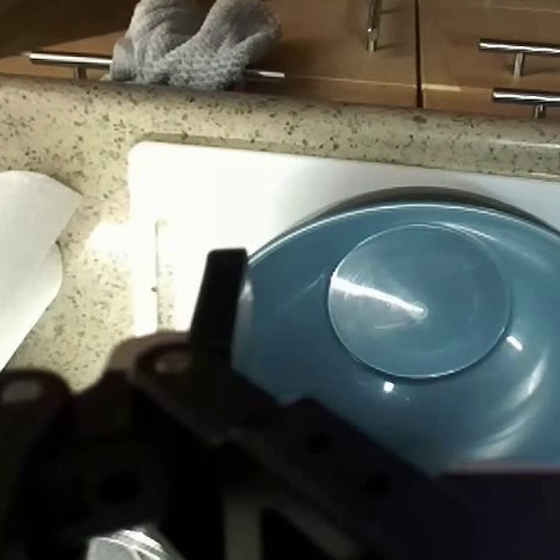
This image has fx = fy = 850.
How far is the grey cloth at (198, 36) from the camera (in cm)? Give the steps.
True size ≈ 11.7 cm
Edges: (127, 32), (276, 42)
Apparent size = √((276 − 127)² + (42 − 32)²) = 149 px
Distance = focal length × true size ÷ apparent size = 850 × 11.7 ÷ 149 = 66.7 cm
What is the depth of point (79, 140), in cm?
60.5
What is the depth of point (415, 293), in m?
0.624
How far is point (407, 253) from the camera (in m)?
0.608
